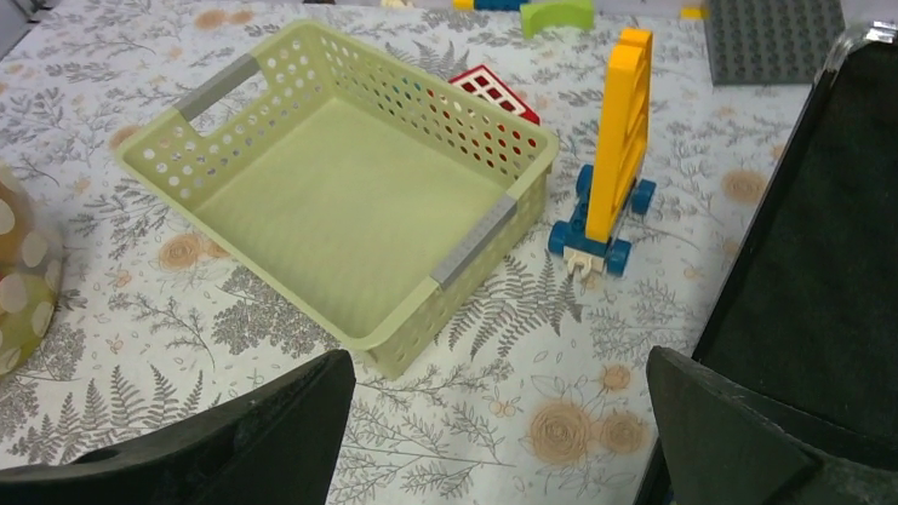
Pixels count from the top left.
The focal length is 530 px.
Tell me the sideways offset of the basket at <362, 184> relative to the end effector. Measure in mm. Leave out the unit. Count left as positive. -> 127
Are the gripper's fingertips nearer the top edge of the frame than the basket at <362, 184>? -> no
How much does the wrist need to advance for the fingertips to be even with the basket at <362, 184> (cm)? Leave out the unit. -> 30.5
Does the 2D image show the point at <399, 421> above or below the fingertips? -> below
